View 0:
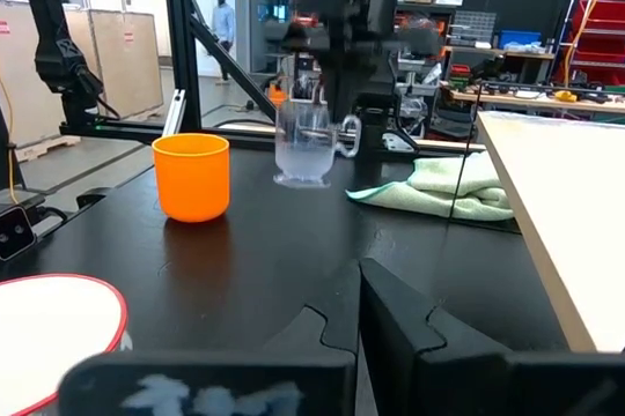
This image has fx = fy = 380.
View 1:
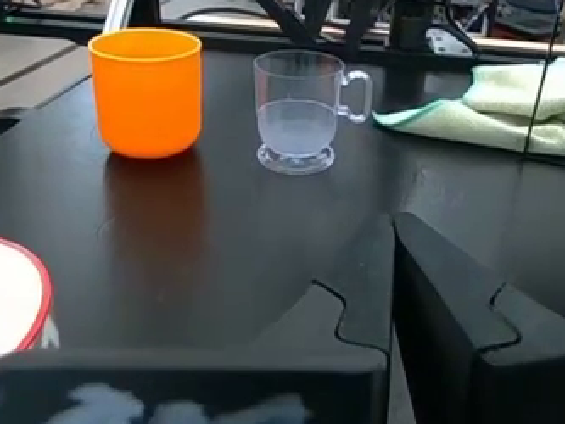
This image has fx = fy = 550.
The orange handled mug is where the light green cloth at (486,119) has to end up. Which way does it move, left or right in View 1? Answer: left
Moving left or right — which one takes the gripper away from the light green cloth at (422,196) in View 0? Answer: left
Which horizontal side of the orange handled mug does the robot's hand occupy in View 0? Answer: right
